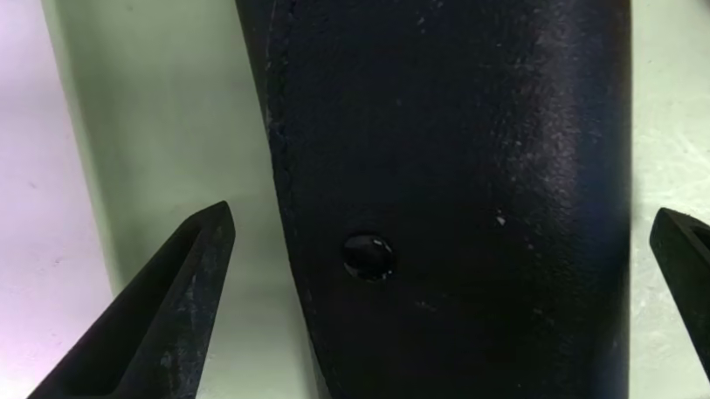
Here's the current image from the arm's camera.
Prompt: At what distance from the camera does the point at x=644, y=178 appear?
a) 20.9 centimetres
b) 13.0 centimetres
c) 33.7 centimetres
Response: b

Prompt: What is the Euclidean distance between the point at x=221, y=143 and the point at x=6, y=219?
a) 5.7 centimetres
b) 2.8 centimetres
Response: a

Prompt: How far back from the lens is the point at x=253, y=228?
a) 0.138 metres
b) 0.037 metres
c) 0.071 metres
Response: a

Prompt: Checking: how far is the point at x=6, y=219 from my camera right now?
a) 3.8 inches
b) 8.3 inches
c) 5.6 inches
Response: c

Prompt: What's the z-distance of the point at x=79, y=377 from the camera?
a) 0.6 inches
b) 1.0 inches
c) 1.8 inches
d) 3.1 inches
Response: d

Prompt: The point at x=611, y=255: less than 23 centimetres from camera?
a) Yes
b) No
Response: a

